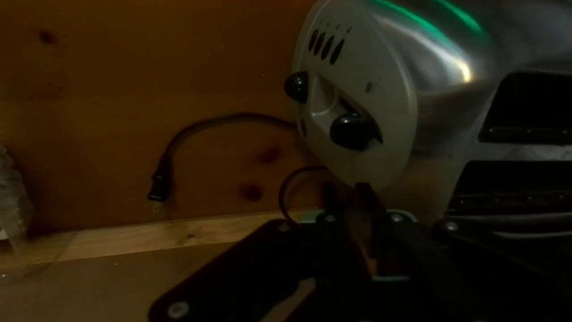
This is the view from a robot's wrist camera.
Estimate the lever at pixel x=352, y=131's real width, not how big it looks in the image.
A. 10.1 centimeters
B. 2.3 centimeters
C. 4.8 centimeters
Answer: B
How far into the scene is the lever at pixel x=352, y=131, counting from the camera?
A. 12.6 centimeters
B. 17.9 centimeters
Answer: B
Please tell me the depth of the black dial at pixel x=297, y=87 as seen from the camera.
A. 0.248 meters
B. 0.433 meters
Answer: A
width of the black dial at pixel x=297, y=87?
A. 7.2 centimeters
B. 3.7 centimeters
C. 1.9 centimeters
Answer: C
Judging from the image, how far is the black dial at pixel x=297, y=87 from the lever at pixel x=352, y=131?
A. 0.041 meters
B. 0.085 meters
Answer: B
